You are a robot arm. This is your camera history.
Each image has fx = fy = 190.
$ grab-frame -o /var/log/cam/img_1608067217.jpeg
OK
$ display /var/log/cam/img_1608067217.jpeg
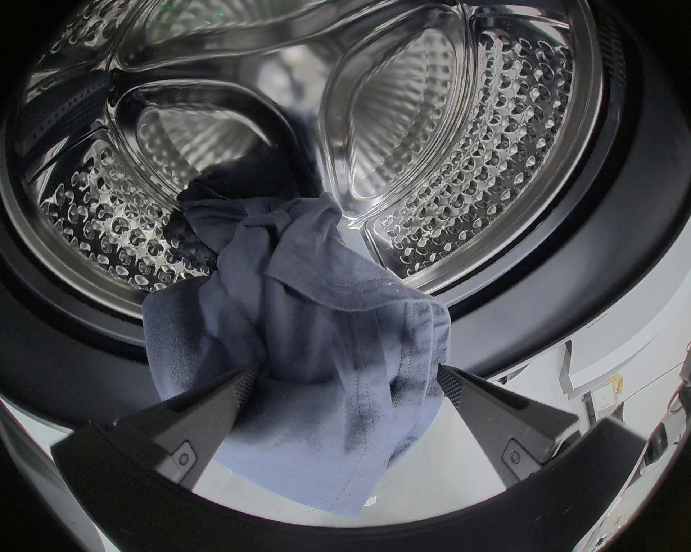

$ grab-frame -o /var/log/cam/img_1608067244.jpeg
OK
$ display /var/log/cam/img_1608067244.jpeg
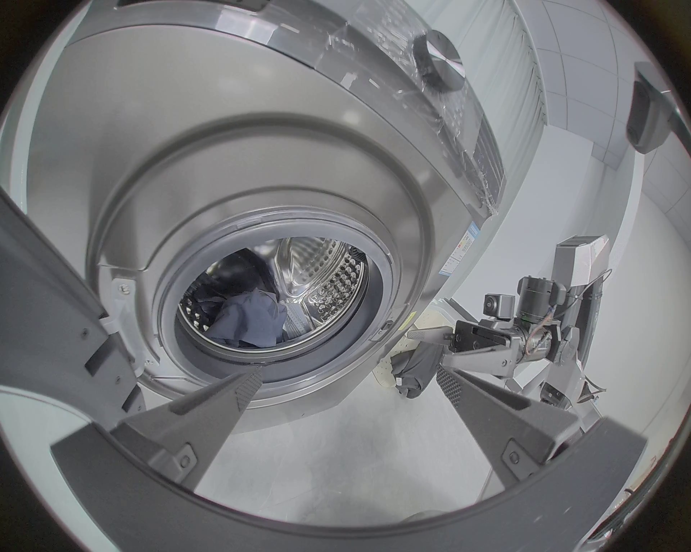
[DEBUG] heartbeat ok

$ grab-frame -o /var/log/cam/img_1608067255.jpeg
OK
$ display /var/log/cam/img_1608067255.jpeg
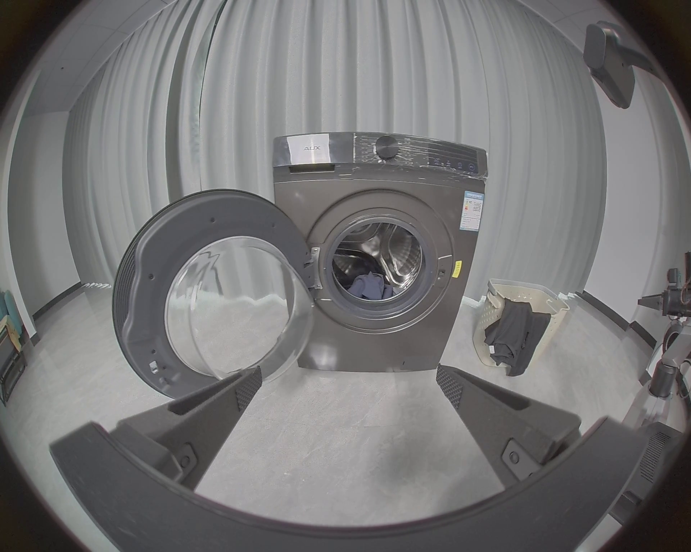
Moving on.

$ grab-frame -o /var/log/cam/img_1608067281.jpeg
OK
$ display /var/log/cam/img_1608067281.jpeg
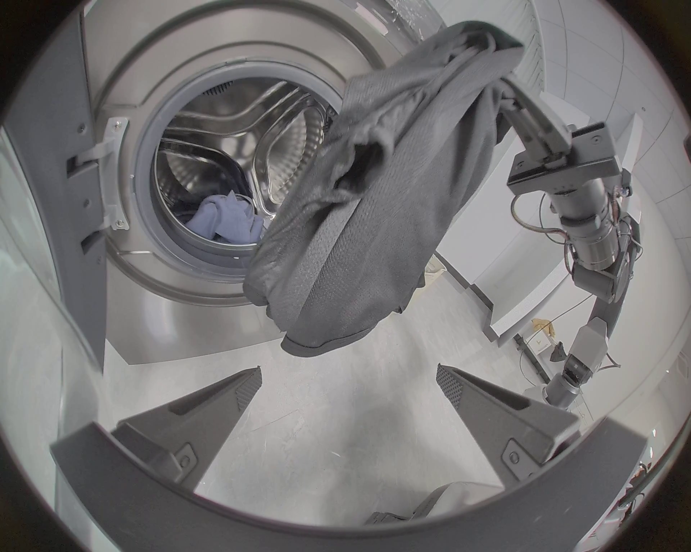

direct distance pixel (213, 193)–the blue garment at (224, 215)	22.6 centimetres.
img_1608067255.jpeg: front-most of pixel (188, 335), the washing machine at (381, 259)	Pixel (188, 335).
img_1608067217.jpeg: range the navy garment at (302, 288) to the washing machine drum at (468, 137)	31.5 centimetres.
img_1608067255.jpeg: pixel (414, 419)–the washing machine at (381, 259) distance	66.6 centimetres.
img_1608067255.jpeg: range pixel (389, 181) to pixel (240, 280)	41.6 centimetres.
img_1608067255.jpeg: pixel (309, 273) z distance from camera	50.4 centimetres.
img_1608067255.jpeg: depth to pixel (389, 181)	44.0 centimetres.
